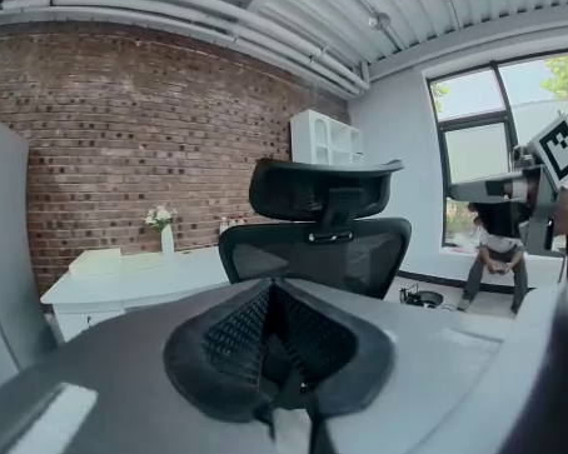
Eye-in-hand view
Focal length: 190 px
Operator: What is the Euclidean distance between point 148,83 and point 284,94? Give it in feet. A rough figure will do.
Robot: Approximately 4ft
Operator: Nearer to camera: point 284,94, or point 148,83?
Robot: Point 148,83
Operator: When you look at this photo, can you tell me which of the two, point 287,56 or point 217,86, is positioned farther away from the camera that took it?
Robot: Point 287,56
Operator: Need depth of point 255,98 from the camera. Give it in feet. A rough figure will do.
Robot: Approximately 5ft
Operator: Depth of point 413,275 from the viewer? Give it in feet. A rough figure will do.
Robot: Approximately 7ft
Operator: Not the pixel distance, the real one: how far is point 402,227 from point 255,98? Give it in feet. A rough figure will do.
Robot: Approximately 6ft
